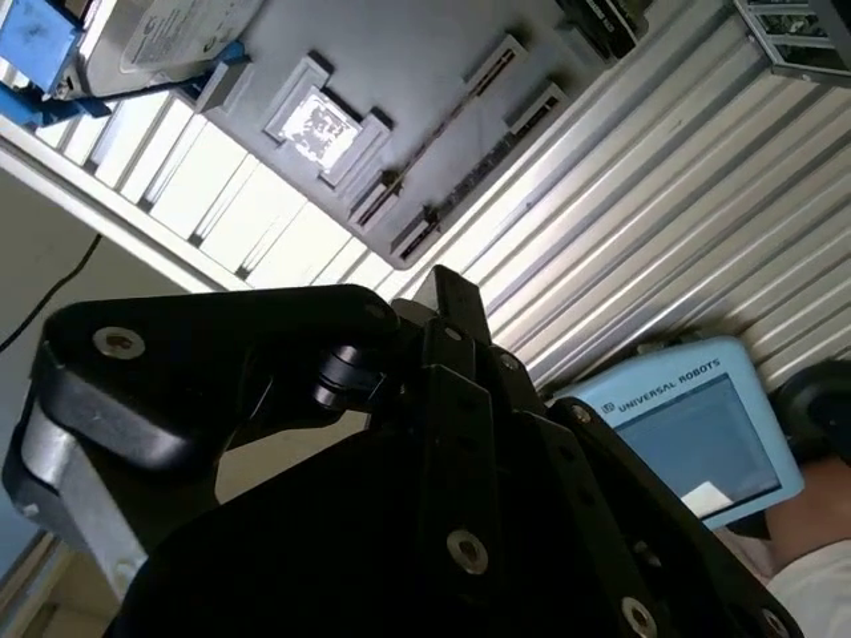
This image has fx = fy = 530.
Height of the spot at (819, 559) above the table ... 2 inches
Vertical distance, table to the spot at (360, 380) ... 10 inches
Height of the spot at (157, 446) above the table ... 12 inches
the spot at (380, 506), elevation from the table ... 12 inches
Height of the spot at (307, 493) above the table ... 12 inches
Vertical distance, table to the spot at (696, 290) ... 0 inches
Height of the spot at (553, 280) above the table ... 0 inches
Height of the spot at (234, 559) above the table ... 12 inches
